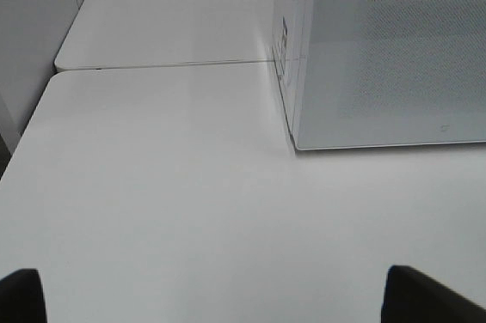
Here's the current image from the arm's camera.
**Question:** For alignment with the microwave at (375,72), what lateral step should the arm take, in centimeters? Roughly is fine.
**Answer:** right: 18

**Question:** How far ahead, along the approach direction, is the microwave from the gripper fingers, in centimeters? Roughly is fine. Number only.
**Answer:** 36

